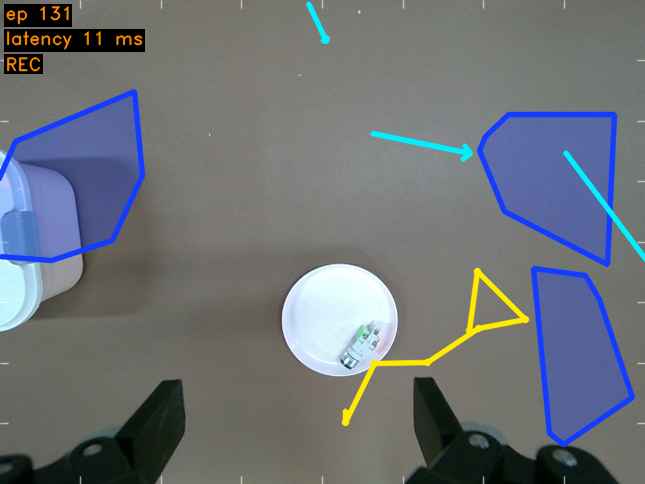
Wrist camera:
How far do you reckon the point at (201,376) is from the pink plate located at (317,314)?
0.228 metres.
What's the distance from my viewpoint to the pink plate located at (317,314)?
0.626 metres.
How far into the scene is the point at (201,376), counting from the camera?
0.653 metres.
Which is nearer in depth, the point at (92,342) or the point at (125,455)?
The point at (125,455).
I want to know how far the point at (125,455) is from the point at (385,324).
0.541 metres.
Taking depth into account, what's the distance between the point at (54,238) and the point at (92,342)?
0.204 metres.
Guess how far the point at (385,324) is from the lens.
0.623 metres.
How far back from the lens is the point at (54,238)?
0.545 metres.
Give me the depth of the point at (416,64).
0.584 metres.
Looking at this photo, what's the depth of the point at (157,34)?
0.588 metres.
